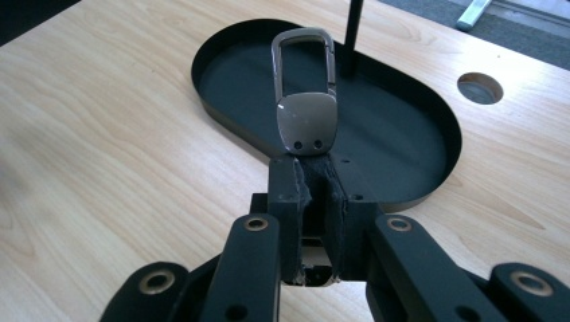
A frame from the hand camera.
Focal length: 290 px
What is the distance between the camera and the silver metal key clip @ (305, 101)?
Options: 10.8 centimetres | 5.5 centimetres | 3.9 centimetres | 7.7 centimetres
10.8 centimetres
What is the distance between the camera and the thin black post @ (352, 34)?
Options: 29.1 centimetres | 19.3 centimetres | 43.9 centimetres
29.1 centimetres
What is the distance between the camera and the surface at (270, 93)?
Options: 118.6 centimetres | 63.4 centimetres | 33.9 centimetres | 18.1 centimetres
33.9 centimetres
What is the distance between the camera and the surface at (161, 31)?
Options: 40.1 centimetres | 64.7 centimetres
40.1 centimetres
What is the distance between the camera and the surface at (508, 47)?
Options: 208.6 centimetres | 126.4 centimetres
126.4 centimetres
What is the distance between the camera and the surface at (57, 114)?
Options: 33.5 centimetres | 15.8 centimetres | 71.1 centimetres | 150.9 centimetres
33.5 centimetres
